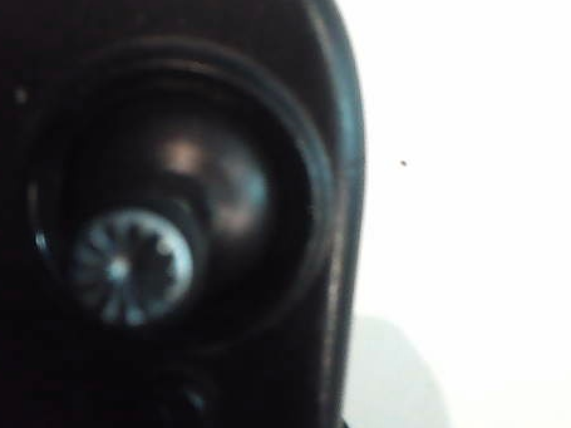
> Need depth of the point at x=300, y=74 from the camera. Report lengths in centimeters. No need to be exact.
6 cm
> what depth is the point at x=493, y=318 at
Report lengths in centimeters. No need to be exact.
11 cm
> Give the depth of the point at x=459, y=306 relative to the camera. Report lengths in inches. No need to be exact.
4 in
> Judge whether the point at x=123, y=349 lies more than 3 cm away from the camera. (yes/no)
Yes
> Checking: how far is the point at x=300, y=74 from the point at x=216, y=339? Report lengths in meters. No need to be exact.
0.03 m
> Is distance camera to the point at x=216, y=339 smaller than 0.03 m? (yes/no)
No
